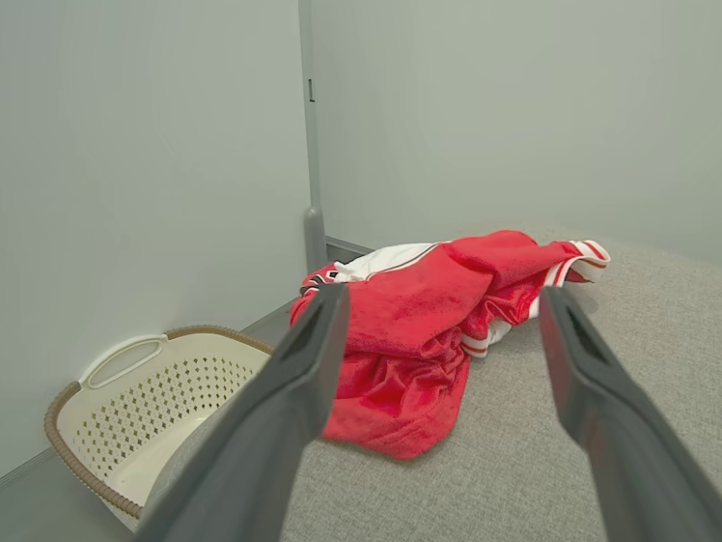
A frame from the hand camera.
The camera depth at the surface at (420, 182) is 98.0 centimeters.
The distance from the surface at (30, 28) to the surface at (522, 414) is 55.9 centimeters.
The range from the camera to the surface at (338, 344) is 9.4 centimeters.
Looking through the camera, the surface at (30, 28) is about 48.0 centimeters away.
Given the surface at (164, 55) and the surface at (574, 161), the farther one from the lens is the surface at (574, 161).
The surface at (38, 167) lies at roughly 52.2 centimeters from the camera.
